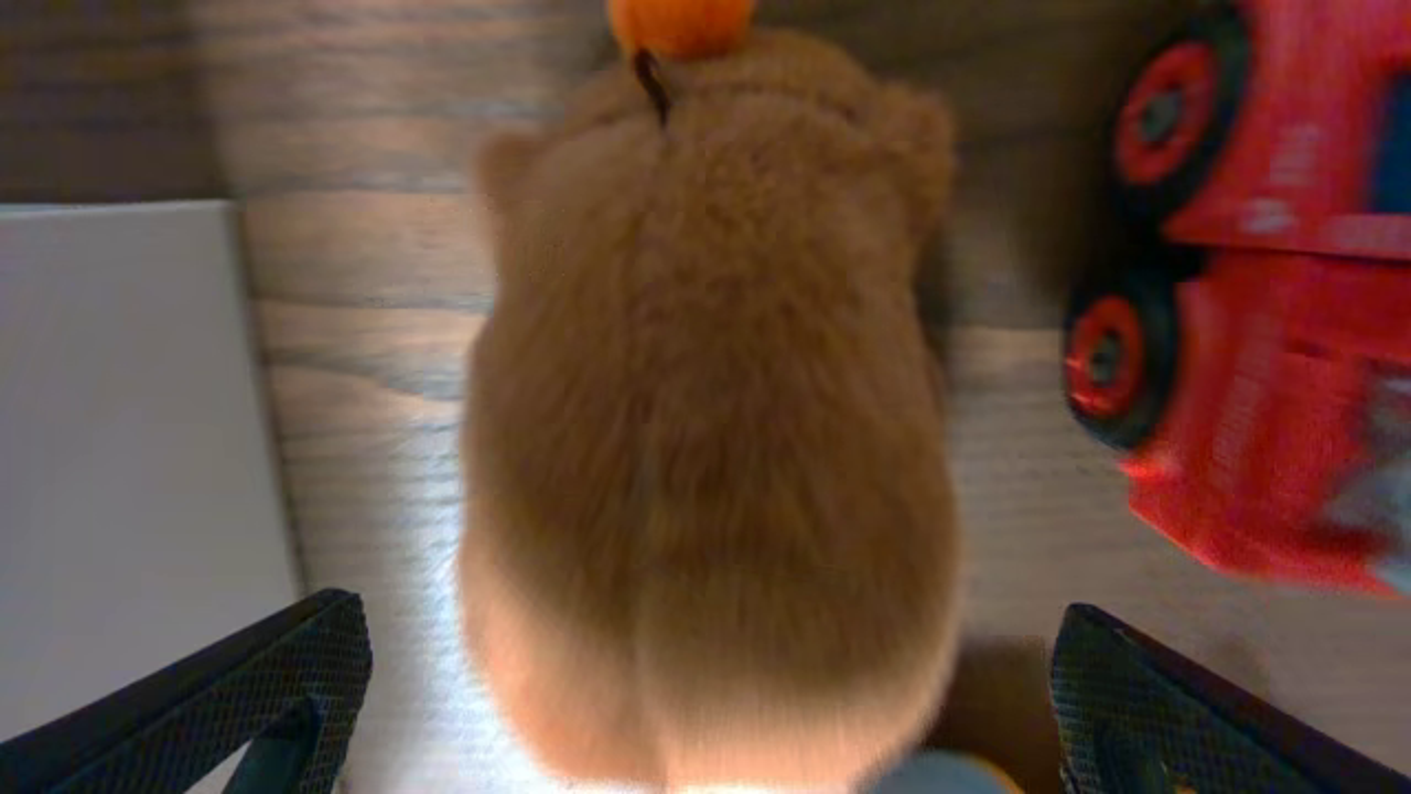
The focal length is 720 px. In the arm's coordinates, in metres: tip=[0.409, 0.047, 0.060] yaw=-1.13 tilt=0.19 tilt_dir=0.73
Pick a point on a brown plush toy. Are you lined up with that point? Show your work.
Brown plush toy: at (713, 543)
Spot straight below the gripper: (697, 656)
Error right in the picture ≈ 0.002 m
Error up in the picture ≈ 0.021 m
Picture right, in the arm's axes = (cos(yaw), sin(yaw)) = (cos(-1.13), sin(-1.13)) = (0.427, -0.904)
Picture up, in the arm's axes = (-sin(yaw), cos(yaw)) = (0.904, 0.427)
Move = error right * picture right + error up * picture up = 0.002 * (0.427, -0.904) + 0.021 * (0.904, 0.427) = (0.020, 0.007) m
New position = tip + move = (0.409, 0.047) + (0.020, 0.007) = (0.429, 0.054) m
Distance to move = sqrt(0.020^2 + 0.007^2) = 0.021 m
Lined up (within 0.02 m)? 0.021 >= 0.02, so no
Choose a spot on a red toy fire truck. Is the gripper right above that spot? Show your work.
Red toy fire truck: at (1237, 353)
Spot straight below the gripper: (697, 656)
Error right in the picture ≈ 0.080 m
Error up in the picture ≈ 0.038 m
Picture right, in the arm's axes = (cos(yaw), sin(yaw)) = (cos(-1.13), sin(-1.13)) = (0.427, -0.904)
Picture up, in the arm's axes = (-sin(yaw), cos(yaw)) = (0.904, 0.427)
Move = error right * picture right + error up * picture up = 0.080 * (0.427, -0.904) + 0.038 * (0.904, 0.427) = (0.069, -0.056) m
New position = tip + move = (0.409, 0.047) + (0.069, -0.056) = (0.478, -0.009) m
Distance to move = sqrt(0.069^2 + (-0.056)^2) = 0.089 m
Lined up (within 0.02 m)? 0.089 >= 0.02, so no
